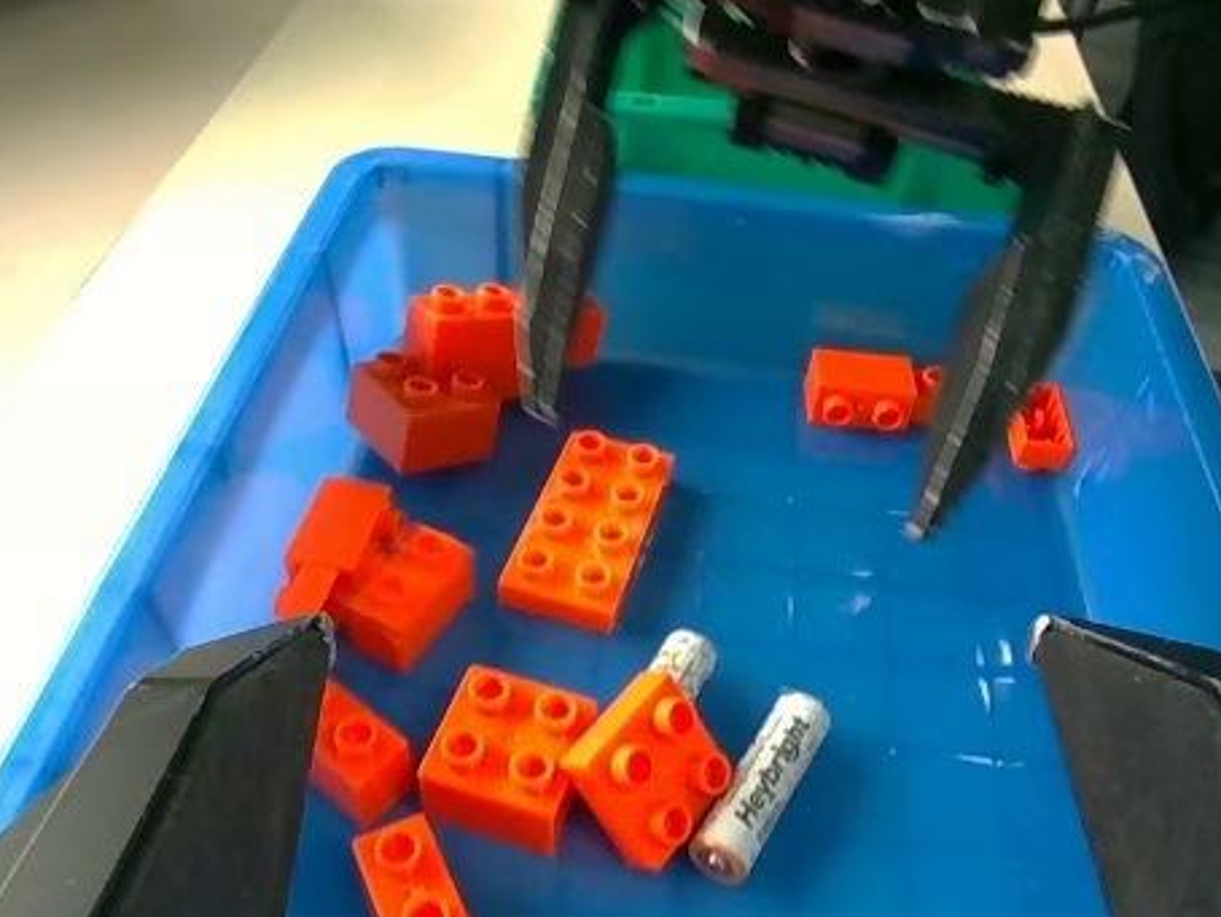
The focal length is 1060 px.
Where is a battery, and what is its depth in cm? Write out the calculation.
Position in the image: (743, 818)
Endpoints: (711, 874), (808, 698)
Size in pixels = √((808 - 711)² + (874 - 698)²) = 201 px
Real size ≈ 4.2 cm
Depth = focal length · real size / size in pixels = 1060 · 4.2 / 201 = 22.1 cm
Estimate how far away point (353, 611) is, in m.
0.230
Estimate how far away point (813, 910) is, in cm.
20.5
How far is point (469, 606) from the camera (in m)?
0.248
